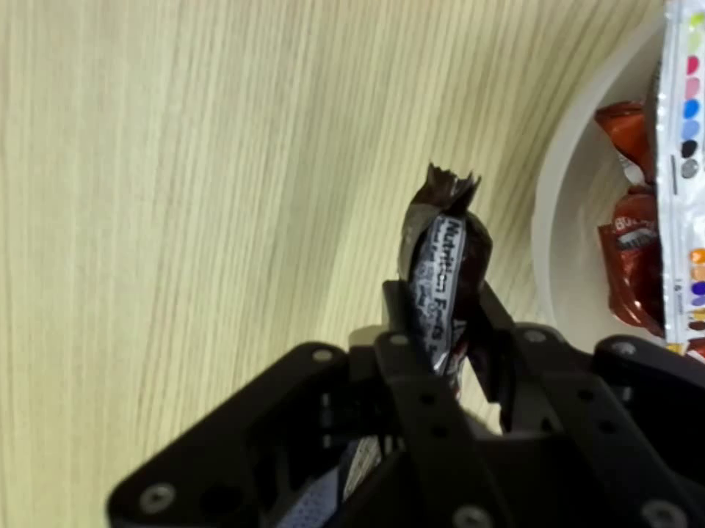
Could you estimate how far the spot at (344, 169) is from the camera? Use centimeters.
About 27.6 cm.
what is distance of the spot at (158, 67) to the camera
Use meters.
About 0.265 m.
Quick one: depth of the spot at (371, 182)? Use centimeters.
About 27.7 cm.
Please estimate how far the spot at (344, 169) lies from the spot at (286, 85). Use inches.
About 2.0 in.
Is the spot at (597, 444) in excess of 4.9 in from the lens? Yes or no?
No.
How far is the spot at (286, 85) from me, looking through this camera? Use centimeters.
About 26.4 cm.
